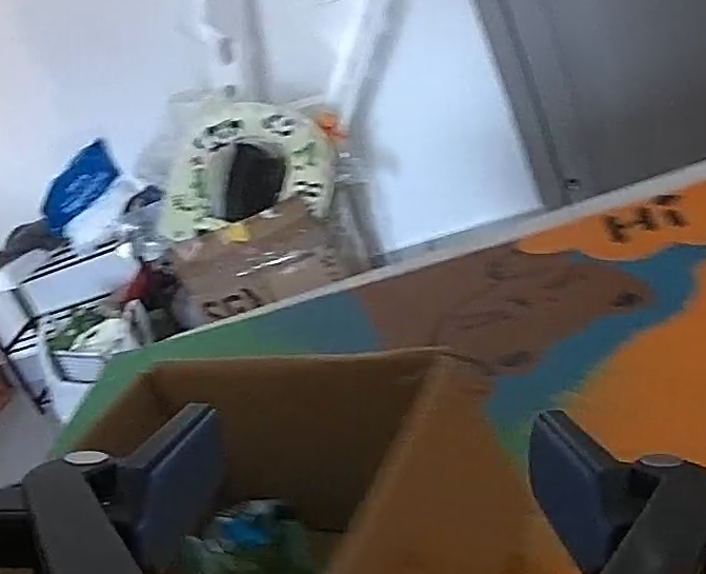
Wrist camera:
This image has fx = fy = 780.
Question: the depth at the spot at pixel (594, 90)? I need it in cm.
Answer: 187.8

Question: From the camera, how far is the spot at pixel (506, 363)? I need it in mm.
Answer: 430

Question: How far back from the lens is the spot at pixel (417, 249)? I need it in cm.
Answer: 213.3

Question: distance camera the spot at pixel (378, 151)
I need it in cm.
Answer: 201.1

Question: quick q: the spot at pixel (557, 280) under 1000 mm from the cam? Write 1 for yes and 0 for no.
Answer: 1

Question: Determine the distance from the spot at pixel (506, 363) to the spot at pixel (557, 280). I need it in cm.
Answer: 8.1

